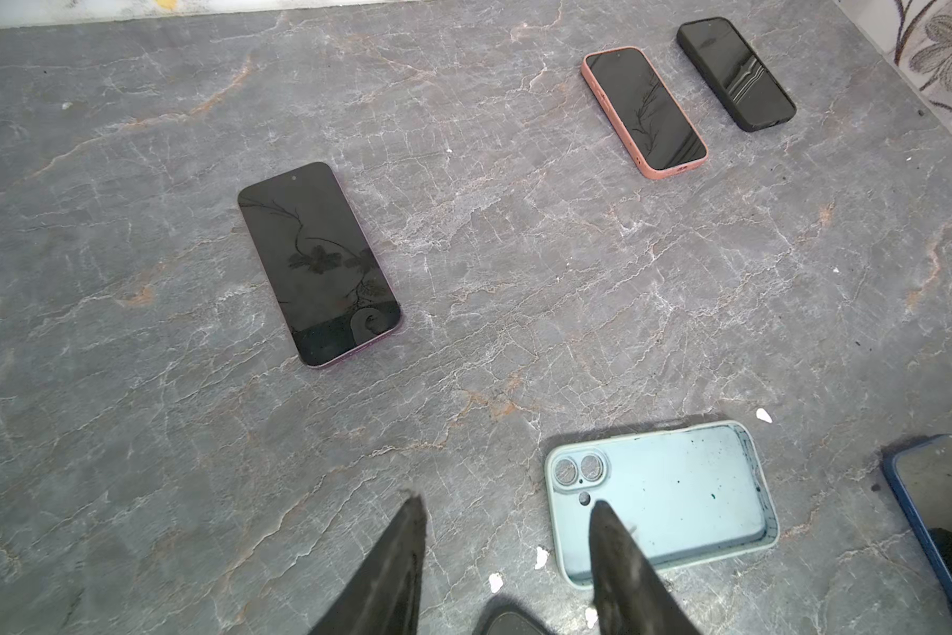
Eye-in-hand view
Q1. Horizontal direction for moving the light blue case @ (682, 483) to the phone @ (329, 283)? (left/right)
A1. left

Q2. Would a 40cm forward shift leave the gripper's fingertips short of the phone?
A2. no

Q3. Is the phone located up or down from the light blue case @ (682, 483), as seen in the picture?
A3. up

